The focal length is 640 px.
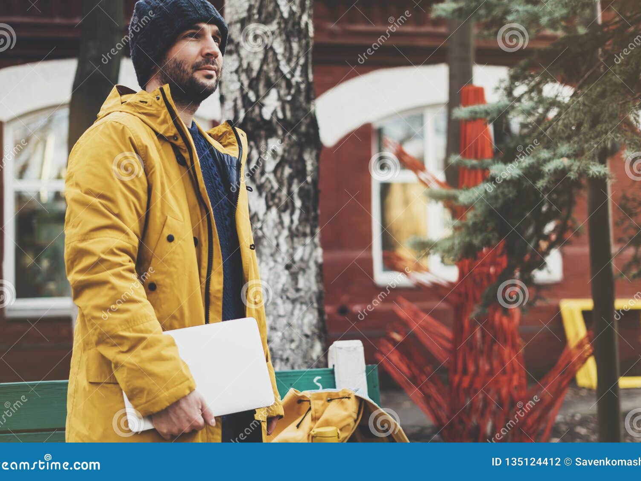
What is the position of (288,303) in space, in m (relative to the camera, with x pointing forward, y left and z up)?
(3.24, 0.16, -0.32)

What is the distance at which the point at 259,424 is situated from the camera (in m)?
2.02

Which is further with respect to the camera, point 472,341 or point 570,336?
point 570,336

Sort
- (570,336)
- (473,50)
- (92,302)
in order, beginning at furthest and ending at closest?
(570,336) → (473,50) → (92,302)

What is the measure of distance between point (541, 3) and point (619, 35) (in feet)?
1.59

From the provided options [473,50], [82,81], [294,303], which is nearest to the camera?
[294,303]

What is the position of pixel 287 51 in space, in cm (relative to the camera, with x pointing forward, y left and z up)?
(328, 17, 96)

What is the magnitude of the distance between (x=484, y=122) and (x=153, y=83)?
2664 millimetres

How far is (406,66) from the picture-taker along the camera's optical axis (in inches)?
275

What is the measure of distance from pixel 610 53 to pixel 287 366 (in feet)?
7.75

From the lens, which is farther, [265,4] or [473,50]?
[473,50]

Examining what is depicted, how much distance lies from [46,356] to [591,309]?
19.1 ft

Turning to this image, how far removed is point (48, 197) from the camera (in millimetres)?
6747

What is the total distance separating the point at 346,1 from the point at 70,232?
5.85 m

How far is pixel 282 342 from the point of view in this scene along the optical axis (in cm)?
324

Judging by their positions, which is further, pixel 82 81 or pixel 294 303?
pixel 82 81

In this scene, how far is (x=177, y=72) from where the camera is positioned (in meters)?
1.92

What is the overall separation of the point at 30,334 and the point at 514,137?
508 centimetres

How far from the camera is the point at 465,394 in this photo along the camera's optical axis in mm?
3984

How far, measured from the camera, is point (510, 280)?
3.94 metres

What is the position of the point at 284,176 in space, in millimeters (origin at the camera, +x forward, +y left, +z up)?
(3262, 182, 326)

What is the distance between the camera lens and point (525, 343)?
266 inches

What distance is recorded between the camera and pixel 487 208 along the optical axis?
147 inches
